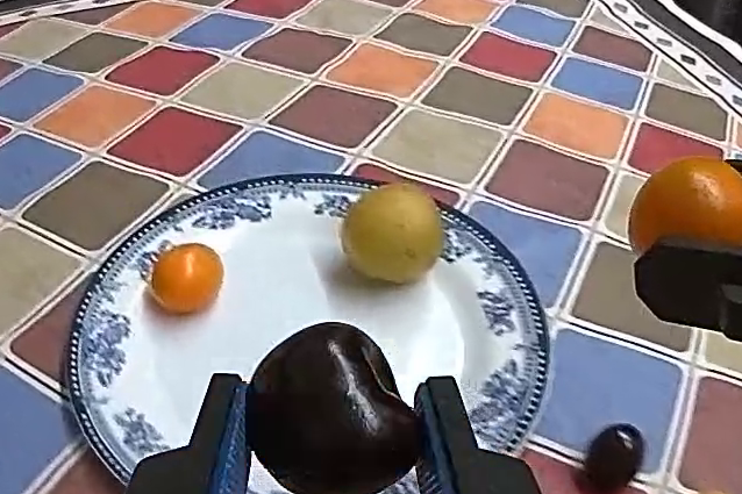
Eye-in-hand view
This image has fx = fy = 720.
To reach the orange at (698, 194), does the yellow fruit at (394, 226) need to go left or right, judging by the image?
right
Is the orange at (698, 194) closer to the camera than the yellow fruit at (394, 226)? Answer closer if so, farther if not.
closer
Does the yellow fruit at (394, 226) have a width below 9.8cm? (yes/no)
yes
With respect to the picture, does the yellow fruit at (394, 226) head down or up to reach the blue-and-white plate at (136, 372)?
down
